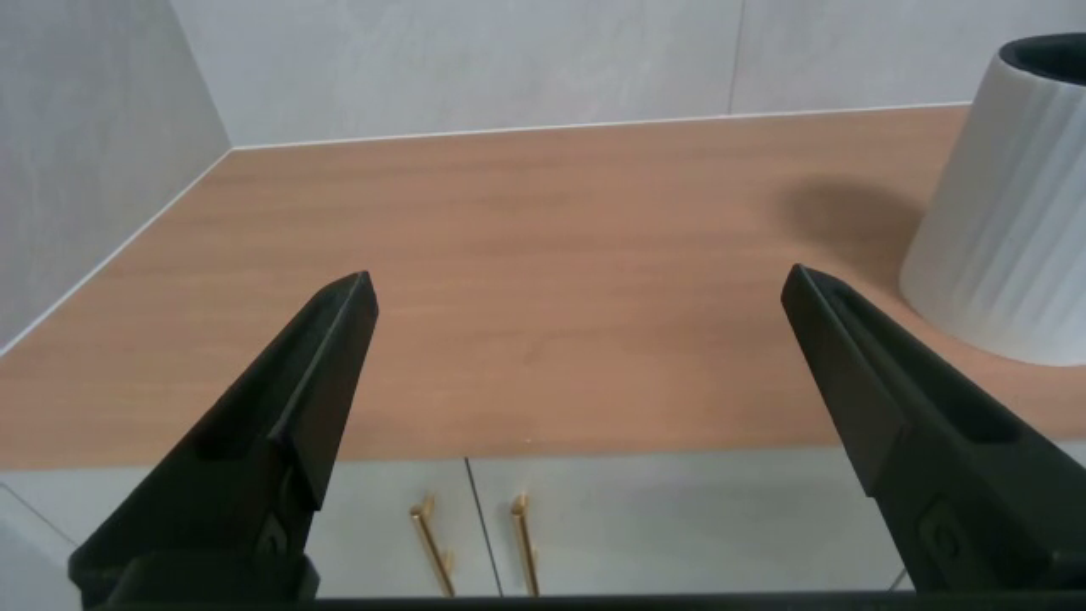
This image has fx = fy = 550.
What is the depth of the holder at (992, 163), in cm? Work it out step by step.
Real size ≈ 21.9 cm
Opposite edges: (992, 58), (992, 352)
Size in pixels = 352 - 58 = 294 px
Distance from the camera = focal length · real size / size in pixels = 550 · 21.9 / 294 = 41.0 cm
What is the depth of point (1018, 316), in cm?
40.6
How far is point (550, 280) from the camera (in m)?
0.54
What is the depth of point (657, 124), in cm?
86.6
